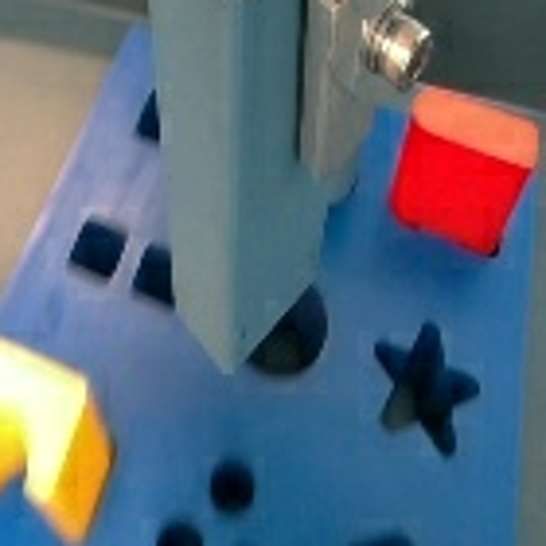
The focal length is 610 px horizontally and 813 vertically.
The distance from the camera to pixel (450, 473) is 25.3 centimeters.
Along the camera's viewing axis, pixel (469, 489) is 25.1 centimeters out.
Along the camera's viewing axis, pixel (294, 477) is 24.9 centimeters out.
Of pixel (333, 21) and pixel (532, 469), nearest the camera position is pixel (333, 21).
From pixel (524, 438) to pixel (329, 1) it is 25.2 centimeters.
